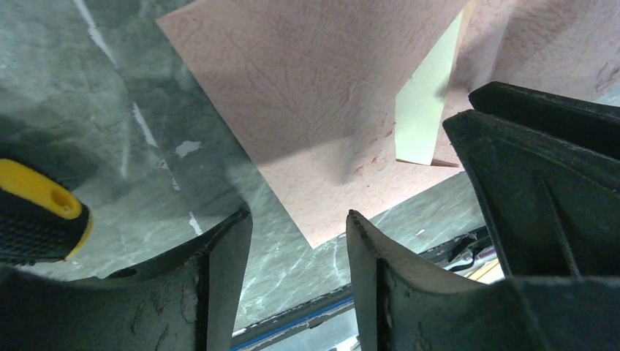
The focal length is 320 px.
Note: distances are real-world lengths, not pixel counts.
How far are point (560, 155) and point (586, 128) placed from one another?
2.5 cm

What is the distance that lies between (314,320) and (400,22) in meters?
0.37

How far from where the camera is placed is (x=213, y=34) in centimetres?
7.9

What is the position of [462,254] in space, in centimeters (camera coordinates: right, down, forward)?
(19.9, 10.0, 40.8)

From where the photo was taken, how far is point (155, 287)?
0.200 feet

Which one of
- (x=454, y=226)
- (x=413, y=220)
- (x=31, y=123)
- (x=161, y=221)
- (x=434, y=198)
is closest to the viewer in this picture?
(x=31, y=123)

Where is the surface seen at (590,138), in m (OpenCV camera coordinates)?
(0.104, -0.014, 0.115)

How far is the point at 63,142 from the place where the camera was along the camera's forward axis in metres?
0.09

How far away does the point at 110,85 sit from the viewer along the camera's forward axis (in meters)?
0.08

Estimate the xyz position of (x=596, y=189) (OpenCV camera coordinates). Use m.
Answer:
(0.091, 0.004, 0.099)

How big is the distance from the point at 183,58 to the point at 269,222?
0.10 meters

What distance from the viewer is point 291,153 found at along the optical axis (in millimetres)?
127

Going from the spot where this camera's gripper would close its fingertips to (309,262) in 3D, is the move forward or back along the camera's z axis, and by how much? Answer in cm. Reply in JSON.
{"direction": "forward", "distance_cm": 8.8}

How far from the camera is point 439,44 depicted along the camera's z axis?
4.40 inches

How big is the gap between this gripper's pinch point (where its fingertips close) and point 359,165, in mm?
38

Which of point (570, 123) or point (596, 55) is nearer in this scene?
point (570, 123)

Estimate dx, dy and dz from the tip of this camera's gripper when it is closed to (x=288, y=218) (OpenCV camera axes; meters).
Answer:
(-0.005, 0.005, 0.021)

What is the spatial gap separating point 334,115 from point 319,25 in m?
0.04

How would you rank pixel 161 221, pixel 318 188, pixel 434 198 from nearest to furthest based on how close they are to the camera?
pixel 161 221, pixel 318 188, pixel 434 198

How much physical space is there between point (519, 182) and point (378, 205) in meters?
0.09

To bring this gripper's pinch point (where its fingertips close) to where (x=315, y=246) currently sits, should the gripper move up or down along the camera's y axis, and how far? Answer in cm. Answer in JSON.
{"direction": "down", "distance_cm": 2.9}

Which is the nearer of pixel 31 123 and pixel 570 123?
pixel 31 123

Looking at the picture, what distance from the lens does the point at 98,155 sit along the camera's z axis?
0.09m

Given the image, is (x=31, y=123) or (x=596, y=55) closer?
(x=31, y=123)

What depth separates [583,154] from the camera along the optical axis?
0.10 m

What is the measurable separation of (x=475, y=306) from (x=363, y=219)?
8.5cm

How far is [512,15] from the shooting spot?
0.375 ft
